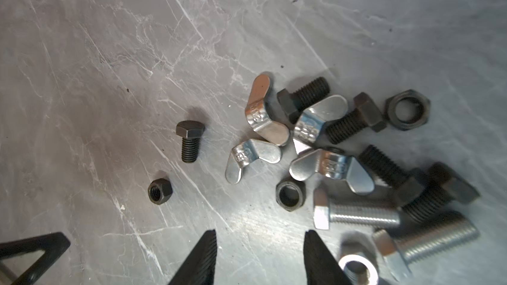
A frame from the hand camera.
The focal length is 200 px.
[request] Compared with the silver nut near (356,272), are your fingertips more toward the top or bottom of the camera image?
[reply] top
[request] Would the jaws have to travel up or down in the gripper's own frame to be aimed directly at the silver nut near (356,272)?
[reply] down
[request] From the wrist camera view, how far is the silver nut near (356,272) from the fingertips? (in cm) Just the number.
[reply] 8.8
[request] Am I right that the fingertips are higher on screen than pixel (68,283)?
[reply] yes
